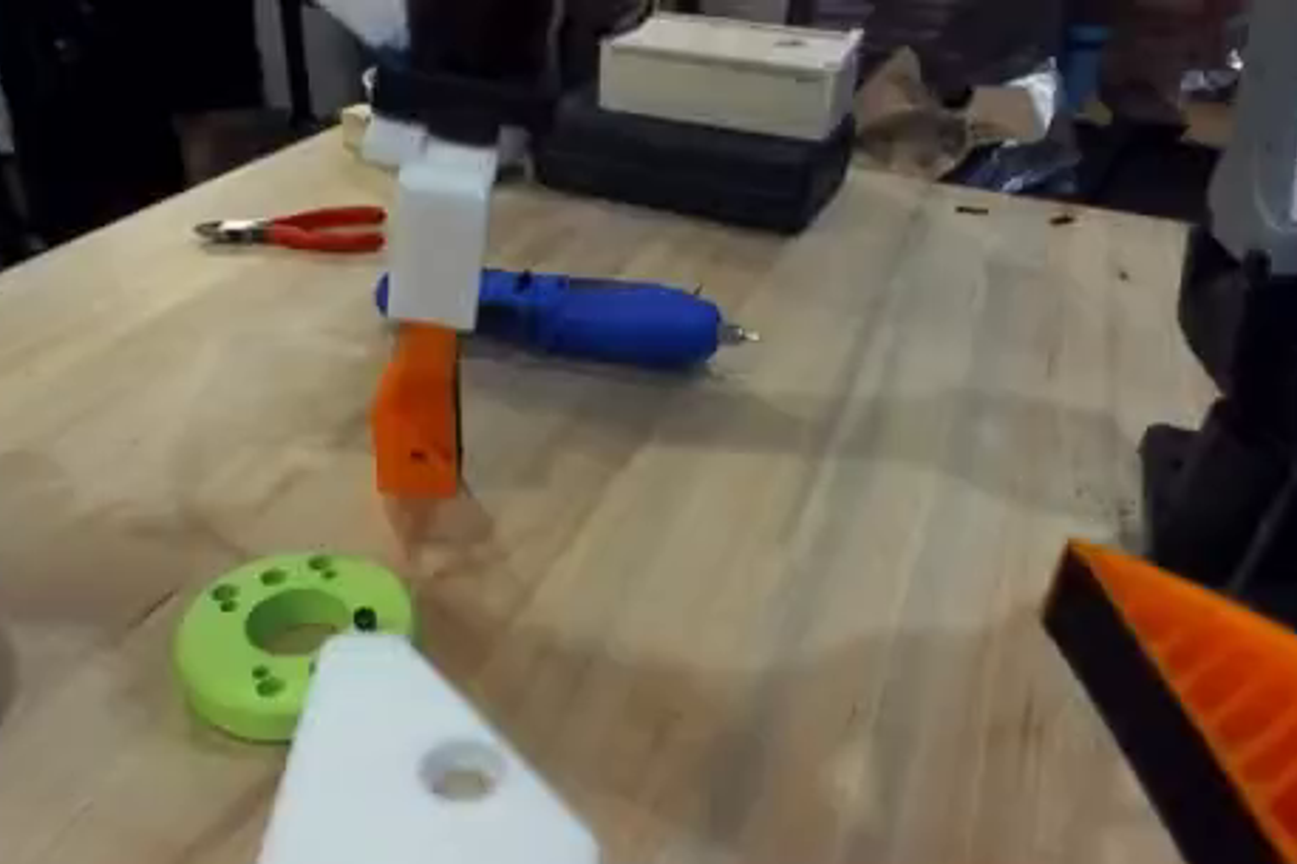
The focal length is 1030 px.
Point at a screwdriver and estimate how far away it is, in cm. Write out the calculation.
Position in the image: (601, 321)
Endpoints: (609, 362), (620, 281)
Size in the image = √((620 − 609)² + (362 − 281)²) = 82 px
Real size ≈ 4.6 cm
Depth = focal length × real size / size in the image = 1030 × 4.6 / 82 = 57.8 cm
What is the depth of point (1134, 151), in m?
1.688
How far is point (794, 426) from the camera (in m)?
0.558
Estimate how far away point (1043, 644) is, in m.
0.427
